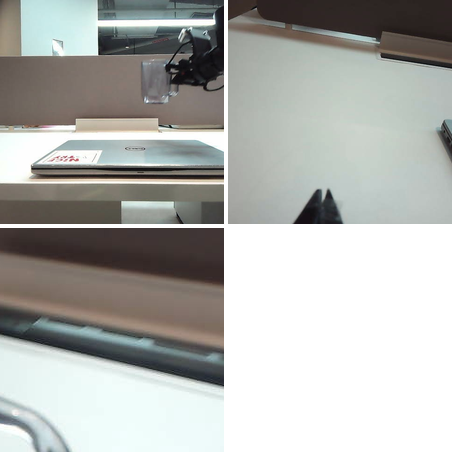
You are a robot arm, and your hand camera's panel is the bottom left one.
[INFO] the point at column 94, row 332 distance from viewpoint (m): 0.496
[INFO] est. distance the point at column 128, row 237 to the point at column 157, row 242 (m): 0.035
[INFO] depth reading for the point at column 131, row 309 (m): 0.506
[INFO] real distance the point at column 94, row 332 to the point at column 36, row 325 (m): 0.072
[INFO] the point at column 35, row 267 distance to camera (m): 0.545
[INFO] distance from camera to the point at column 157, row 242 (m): 0.485
